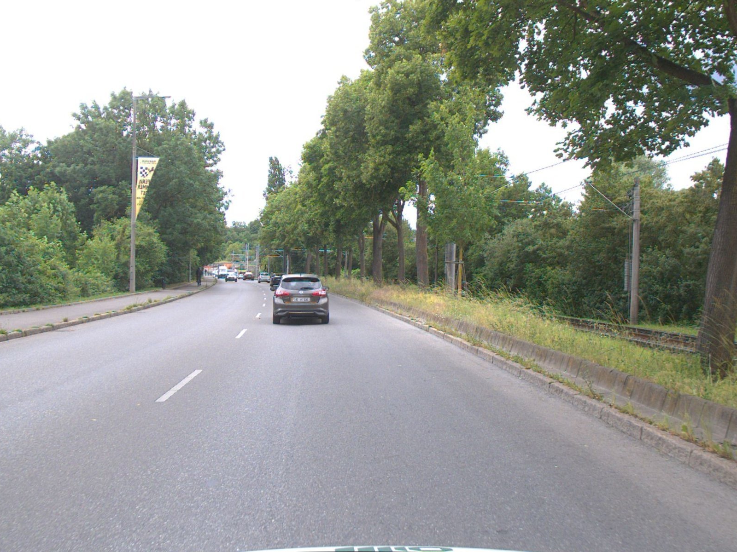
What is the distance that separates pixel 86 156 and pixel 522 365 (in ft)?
191

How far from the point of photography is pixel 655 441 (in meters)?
6.99

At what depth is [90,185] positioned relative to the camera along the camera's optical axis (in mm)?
61332

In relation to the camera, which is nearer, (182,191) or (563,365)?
(563,365)

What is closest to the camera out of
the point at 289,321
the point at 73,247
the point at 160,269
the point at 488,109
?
the point at 289,321

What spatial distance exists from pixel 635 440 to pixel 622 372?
2065 mm

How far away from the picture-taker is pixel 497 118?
35424 mm

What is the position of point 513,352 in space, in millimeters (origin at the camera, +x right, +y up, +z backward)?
(2556, -1288, -13197)

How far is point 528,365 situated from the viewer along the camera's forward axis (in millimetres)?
11521

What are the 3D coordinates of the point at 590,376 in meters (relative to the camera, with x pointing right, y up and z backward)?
(2.93, -1.27, -9.88)

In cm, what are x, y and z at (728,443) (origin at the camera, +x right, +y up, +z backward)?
(291, -129, -607)

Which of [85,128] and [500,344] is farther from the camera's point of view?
[85,128]

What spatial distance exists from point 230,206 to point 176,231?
9.84 meters

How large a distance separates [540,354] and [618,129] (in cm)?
366

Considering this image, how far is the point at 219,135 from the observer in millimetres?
65779

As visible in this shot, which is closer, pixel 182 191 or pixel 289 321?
pixel 289 321

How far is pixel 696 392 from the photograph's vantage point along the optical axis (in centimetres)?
742

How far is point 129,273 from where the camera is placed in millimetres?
45728

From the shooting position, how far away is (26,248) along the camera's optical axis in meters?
25.9

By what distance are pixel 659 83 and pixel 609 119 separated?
1.09 m

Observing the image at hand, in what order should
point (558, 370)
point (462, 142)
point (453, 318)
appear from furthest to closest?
point (462, 142), point (453, 318), point (558, 370)

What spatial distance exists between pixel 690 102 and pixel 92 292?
3241 centimetres

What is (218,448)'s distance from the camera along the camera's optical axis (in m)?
6.50
